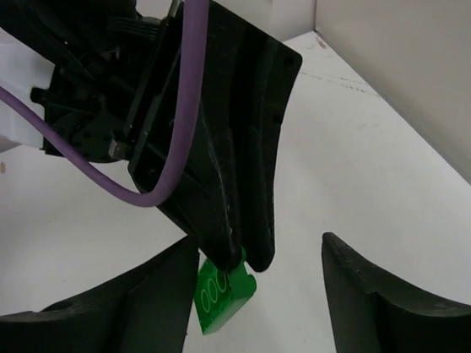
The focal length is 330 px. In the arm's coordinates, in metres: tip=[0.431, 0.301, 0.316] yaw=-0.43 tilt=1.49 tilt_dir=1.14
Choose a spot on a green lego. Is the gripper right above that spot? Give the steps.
Green lego: at (222, 293)
Going straight down, the gripper lands at: (263, 254)
Error right in the picture ≈ -0.021 m
Error up in the picture ≈ -0.015 m
Picture right, in the arm's axes = (cos(yaw), sin(yaw)) = (cos(-0.43), sin(-0.43)) = (0.909, -0.417)
Picture up, in the arm's axes = (-sin(yaw), cos(yaw)) = (0.417, 0.909)
Move = error right × picture right + error up × picture up = -0.021 × (0.909, -0.417) + (-0.015) × (0.417, 0.909) = (-0.025, -0.005) m
Target = tip + move = (0.431, 0.301) + (-0.025, -0.005) = (0.406, 0.296) m
Distance to move = √((-0.025)² + (-0.005)²) = 0.025 m
Lined up (within 0.02 m)? 0.025 ≥ 0.02, so no
